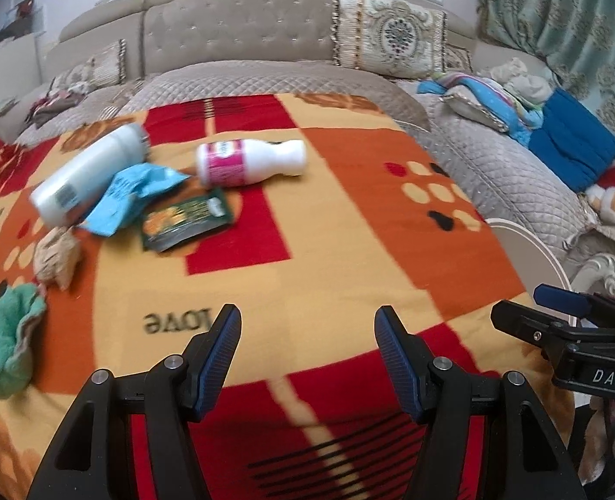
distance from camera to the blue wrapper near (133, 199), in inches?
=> Maybe 8 inches.
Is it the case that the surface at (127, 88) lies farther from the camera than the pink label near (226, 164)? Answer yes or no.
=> yes
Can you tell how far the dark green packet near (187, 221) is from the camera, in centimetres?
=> Estimated at 21 centimetres.
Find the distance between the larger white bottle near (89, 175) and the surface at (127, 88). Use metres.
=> Around 1.34 metres.
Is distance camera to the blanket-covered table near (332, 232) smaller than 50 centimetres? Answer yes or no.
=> yes
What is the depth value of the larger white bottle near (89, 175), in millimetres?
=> Roughly 212 millimetres.
